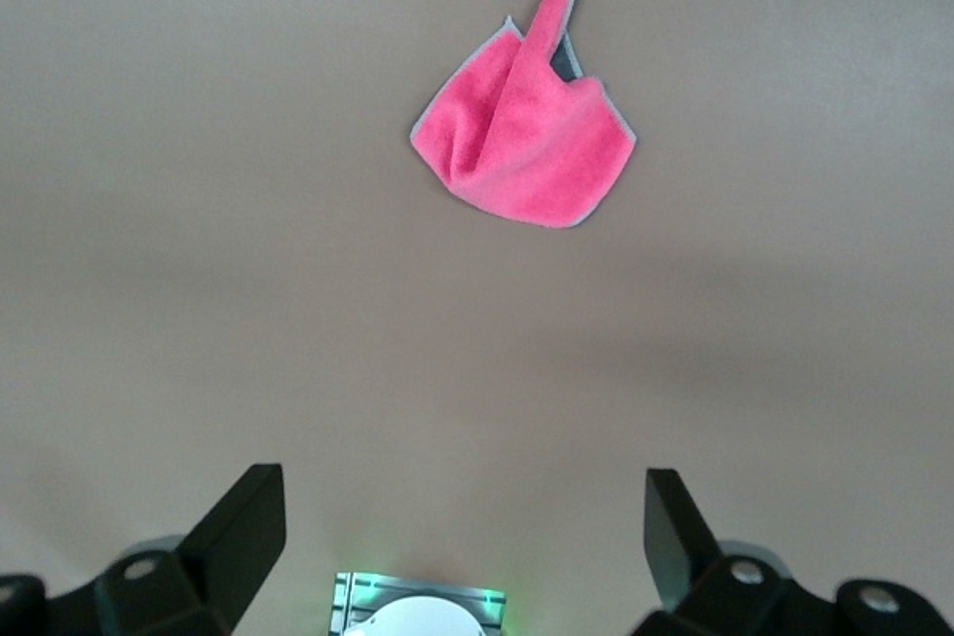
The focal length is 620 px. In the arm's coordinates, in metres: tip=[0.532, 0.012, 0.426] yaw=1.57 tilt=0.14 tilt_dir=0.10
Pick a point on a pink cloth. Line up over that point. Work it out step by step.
Pink cloth: at (526, 143)
Where the gripper would land: (488, 207)
Gap right in the picture ≈ 0.035 m
Gap up in the picture ≈ 0.061 m
Picture right, in the arm's axes = (cos(yaw), sin(yaw)) = (cos(1.57), sin(1.57)) = (0.001, 1.000)
Picture up, in the arm's axes = (-sin(yaw), cos(yaw)) = (-1.000, 0.001)
Move = gap right × picture right + gap up × picture up = 0.035 × (0.001, 1.000) + 0.061 × (-1.000, 0.001) = (-0.061, 0.035) m
New position = tip + move = (0.532, 0.012) + (-0.061, 0.035) = (0.471, 0.047) m
Length of the move = √((-0.061)² + 0.035²) = 0.070 m
Already lined up (within 0.02 m)? 0.070 ≥ 0.02, so no
